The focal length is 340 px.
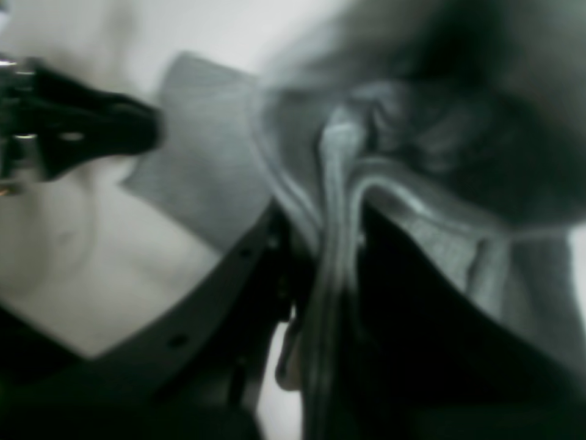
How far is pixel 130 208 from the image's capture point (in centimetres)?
28.8

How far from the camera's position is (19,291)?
1.098ft

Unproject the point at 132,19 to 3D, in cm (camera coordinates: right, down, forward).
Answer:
(-14.1, -17.9, 31.3)

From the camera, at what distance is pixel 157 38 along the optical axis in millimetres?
300

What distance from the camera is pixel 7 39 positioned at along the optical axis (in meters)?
0.375

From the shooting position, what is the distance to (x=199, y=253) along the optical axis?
0.817 ft

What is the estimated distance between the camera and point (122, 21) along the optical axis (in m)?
0.317

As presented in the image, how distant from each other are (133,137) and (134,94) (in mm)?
64

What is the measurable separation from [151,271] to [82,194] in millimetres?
99

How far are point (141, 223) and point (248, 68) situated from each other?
14.7 centimetres

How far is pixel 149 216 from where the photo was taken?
0.276m

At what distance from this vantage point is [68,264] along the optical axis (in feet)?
1.027

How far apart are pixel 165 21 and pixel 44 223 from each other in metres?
0.210

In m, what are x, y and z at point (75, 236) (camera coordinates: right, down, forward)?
(-0.187, 0.015, 0.311)

